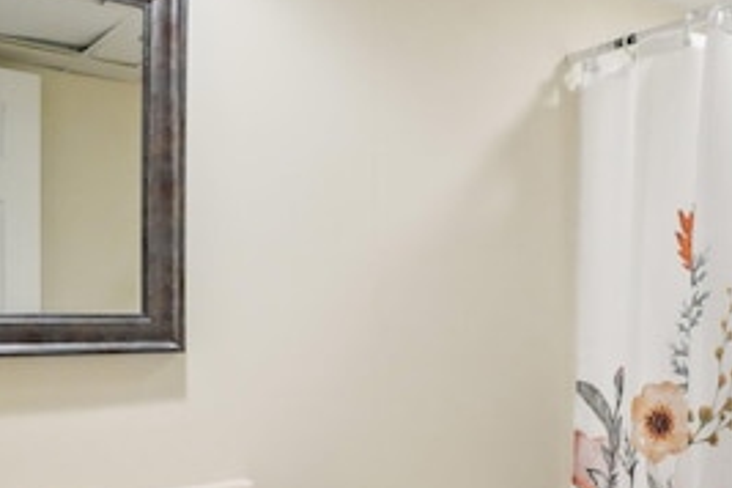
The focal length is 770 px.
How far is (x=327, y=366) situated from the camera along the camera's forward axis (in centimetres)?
154

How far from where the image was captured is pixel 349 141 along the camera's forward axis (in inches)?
63.9

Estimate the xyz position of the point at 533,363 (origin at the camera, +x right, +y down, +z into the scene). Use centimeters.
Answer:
(42, 30, 188)

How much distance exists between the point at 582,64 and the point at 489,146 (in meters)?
0.34

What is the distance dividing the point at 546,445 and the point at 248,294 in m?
0.89

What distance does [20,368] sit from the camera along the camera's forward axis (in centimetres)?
126

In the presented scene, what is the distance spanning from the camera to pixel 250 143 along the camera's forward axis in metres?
1.50

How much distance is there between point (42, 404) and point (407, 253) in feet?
2.52

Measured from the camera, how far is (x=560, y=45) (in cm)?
201

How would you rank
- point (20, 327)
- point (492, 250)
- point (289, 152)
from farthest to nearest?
point (492, 250), point (289, 152), point (20, 327)

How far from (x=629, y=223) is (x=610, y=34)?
2.04 ft

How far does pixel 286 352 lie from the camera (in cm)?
150

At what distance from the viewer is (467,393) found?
68.6 inches

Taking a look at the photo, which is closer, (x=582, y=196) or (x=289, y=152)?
(x=289, y=152)

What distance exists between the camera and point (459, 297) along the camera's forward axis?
1754 mm

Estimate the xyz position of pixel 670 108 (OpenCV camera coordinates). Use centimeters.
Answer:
(69, -30, 170)

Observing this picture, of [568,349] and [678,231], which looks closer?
[678,231]

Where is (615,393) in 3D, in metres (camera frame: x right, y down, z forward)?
(0.59, 0.35, 1.73)

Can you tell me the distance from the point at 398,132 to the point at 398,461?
706mm

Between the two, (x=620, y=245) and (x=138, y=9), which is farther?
(x=620, y=245)

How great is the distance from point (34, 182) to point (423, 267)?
0.77 meters

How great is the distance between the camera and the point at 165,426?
1.36m

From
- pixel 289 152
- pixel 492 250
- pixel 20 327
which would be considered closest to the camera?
pixel 20 327
